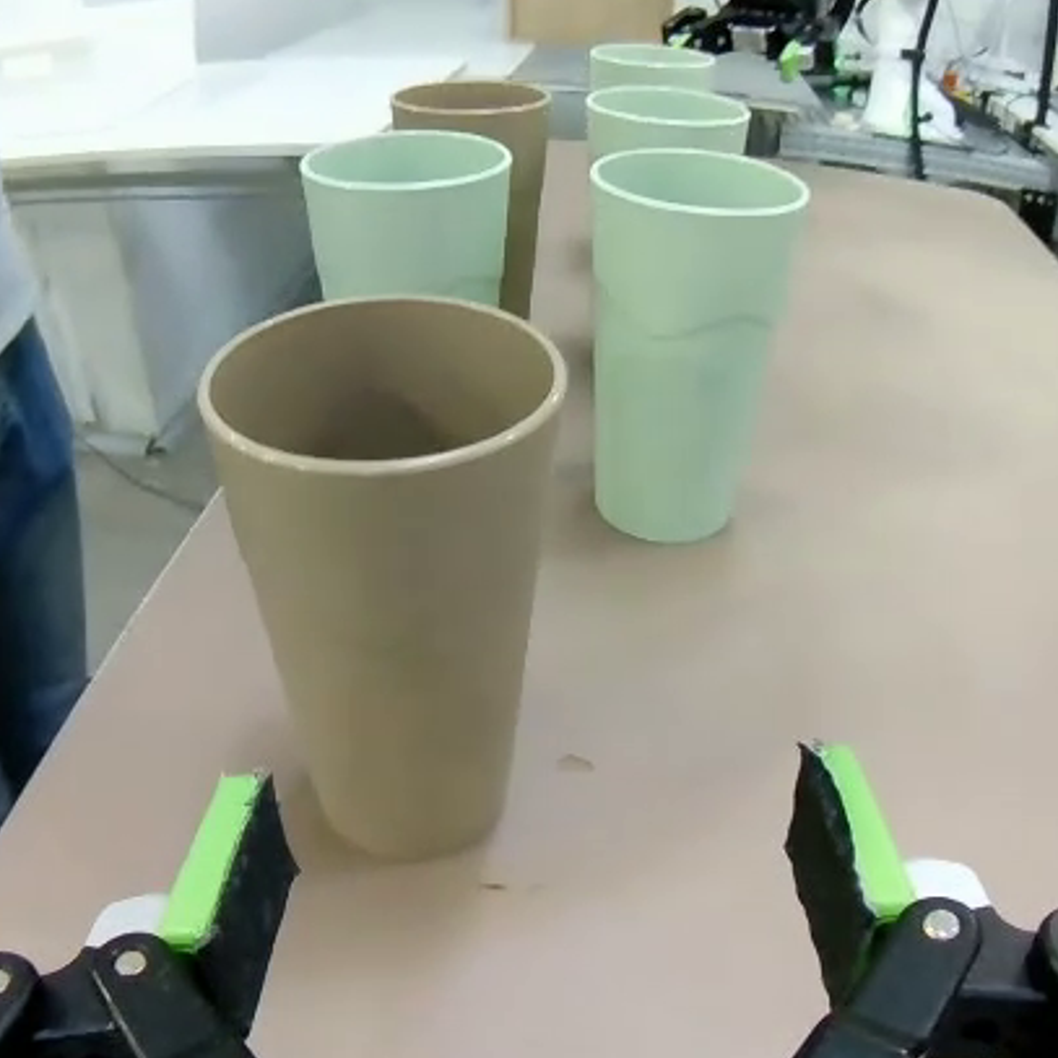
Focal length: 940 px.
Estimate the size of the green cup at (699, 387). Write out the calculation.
Real size ≈ 17.3 cm
Edges: (699, 152), (699, 539)
Size in the image = 539 − 152 = 387 px
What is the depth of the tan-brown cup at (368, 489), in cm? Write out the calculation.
Real size ≈ 15.1 cm
Edges: (322, 803), (396, 299)
Size in the image = √((396 − 322)² + (803 − 299)²) = 509 px
Depth = focal length × real size ÷ size in the image = 940 × 15.1 ÷ 509 = 27.9 cm
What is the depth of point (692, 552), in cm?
41.5
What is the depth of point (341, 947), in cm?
26.3
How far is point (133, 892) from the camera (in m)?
0.275
